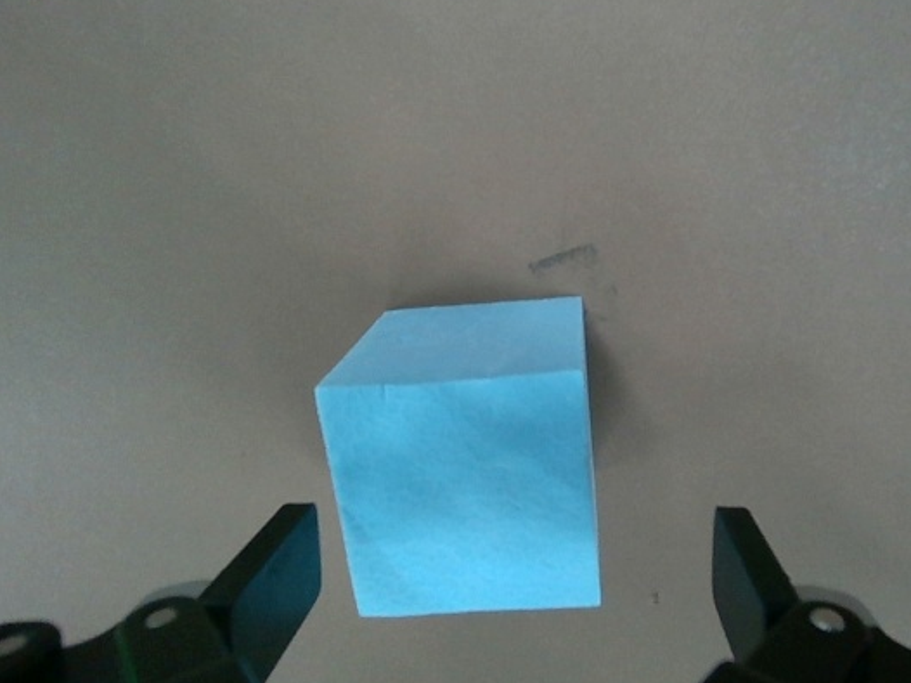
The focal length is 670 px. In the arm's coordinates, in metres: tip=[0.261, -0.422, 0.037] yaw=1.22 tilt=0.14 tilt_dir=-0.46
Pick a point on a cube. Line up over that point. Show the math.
Cube: at (466, 465)
Going straight down, the gripper lands at: (515, 543)
Error right in the image ≈ -0.008 m
Error up in the image ≈ 0.028 m
Image right, in the arm's axes = (cos(yaw), sin(yaw)) = (cos(1.22), sin(1.22)) = (0.344, 0.939)
Image up, in the arm's axes = (-sin(yaw), cos(yaw)) = (-0.939, 0.344)
Move = error right * image right + error up * image up = -0.008 * (0.344, 0.939) + 0.028 * (-0.939, 0.344) = (-0.029, 0.002) m
Target = tip + move = (0.261, -0.422) + (-0.029, 0.002) = (0.232, -0.420) m
Distance to move = sqrt((-0.029)^2 + 0.002^2) = 0.029 m
Lined up already (within 0.02 m)? 0.029 >= 0.02, so no
